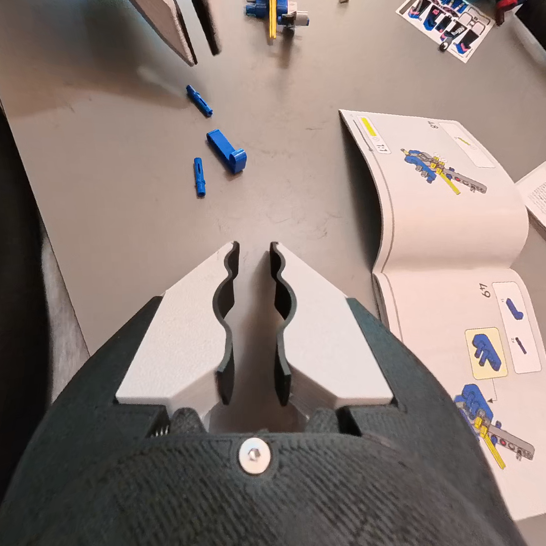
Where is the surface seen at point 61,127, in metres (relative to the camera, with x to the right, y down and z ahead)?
(-0.125, -0.086, 0.147)

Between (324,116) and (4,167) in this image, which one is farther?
(324,116)

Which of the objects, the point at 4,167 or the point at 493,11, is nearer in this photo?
the point at 4,167

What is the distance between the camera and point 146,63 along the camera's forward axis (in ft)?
0.57

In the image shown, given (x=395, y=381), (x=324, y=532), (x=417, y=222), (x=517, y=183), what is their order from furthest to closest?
(x=517, y=183)
(x=417, y=222)
(x=395, y=381)
(x=324, y=532)

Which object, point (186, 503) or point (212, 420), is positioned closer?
point (186, 503)

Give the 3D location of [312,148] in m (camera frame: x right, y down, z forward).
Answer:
(0.026, -0.087, 0.187)

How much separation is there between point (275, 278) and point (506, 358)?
0.508 ft

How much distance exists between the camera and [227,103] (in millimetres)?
180

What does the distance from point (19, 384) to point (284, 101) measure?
23.8 cm

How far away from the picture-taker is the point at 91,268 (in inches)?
5.22

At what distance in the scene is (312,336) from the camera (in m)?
0.08

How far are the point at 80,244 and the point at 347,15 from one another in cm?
28.3

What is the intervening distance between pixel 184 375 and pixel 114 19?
247 mm

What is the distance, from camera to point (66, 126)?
148 mm

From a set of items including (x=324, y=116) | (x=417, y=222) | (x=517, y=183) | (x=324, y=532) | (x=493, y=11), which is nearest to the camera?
(x=324, y=532)

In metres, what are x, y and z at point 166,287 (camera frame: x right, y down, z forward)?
(-0.058, 0.008, 0.140)

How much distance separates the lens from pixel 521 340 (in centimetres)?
17.9

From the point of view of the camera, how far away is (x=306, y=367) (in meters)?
0.07

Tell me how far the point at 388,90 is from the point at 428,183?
10.2 cm

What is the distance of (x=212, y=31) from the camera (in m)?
0.15

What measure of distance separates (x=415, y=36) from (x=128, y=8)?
0.24 metres

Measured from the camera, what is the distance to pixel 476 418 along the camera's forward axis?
0.16 metres
